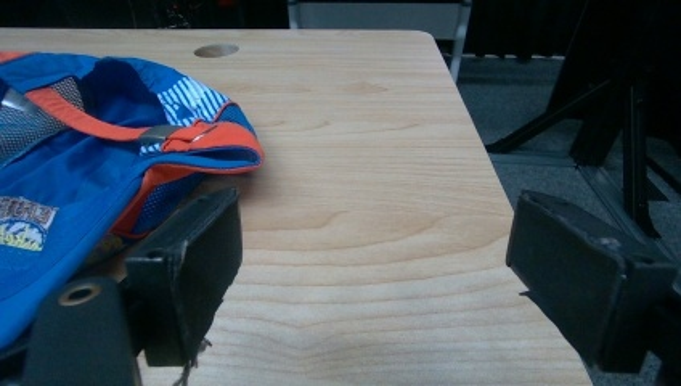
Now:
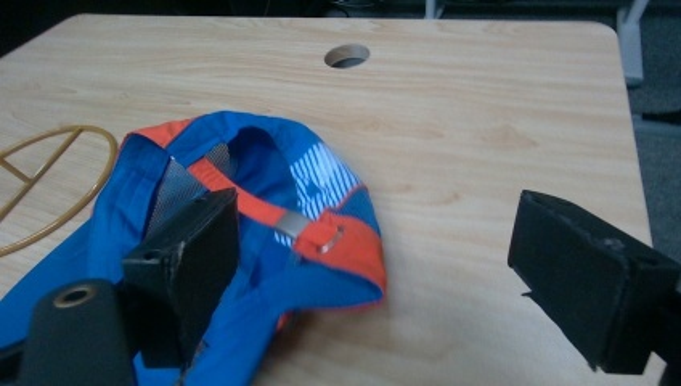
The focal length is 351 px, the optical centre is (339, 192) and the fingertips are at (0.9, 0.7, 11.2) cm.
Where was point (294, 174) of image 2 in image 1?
[163, 100]
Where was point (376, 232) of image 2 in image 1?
[251, 130]
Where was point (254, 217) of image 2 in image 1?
[115, 138]
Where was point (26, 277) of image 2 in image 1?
out of view
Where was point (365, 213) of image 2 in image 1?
[238, 119]
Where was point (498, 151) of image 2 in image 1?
[358, 95]
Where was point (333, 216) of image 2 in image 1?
[205, 123]
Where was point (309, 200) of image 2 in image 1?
[180, 121]
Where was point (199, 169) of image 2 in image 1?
[42, 97]
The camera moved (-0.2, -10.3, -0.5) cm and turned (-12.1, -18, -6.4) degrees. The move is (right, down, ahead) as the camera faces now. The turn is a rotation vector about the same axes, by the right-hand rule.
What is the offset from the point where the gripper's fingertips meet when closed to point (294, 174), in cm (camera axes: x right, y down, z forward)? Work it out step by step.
Same point in image 1: (163, 100)
Lens distortion: small
With the camera's turn undone = (163, 100) rotated by (12.1, 18, 6.4) degrees = (292, 15)
Shift in y = 15 - 174 = -159 px
Pixels from centre = 15 - 192 = -177 px
Depth = (focal length × move down - pixels from centre × move ahead) / shift = (351 × (-10.3) - (-177) × (-0.5)) / (-159) = (-3615.3 - 88.5) / (-159) = -3703.8 / (-159) = 23.3 cm
Right of the camera = (x - centre x) × depth / focal length = (294 - 339) × 23.3 / 351 = -3.0 cm
Down from the camera = (y - centre y) × depth / focal length = (174 - 192) × 23.3 / 351 = -1.2 cm
From the fingertips = (right, down, depth) - fingertips = (-3.0, -1.2, 23.3) - (0.9, 0.7, 11.2) = (-3.9, -1.9, 12.1) cm
Between the fingers? no
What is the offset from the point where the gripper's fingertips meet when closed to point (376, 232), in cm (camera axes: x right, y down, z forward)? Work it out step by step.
Same point in image 1: (251, 130)
Lens distortion: small
With the camera's turn undone = (251, 130) rotated by (12.1, 18, 6.4) degrees = (373, 48)
Shift in y = 48 - 232 = -184 px
Pixels from centre = 48 - 192 = -144 px
Depth = (focal length × move down - pixels from centre × move ahead) / shift = (351 × (-10.3) - (-144) × (-0.5)) / (-184) = (-3615.3 - 72) / (-184) = -3687.3 / (-184) = 20.0 cm
Right of the camera = (x - centre x) × depth / focal length = (376 - 339) × 20.0 / 351 = 2.1 cm
Down from the camera = (y - centre y) × depth / focal length = (232 - 192) × 20.0 / 351 = 2.3 cm
From the fingertips = (right, down, depth) - fingertips = (2.1, 2.3, 20.0) - (0.9, 0.7, 11.2) = (1.2, 1.6, 8.8) cm
Between the fingers? no
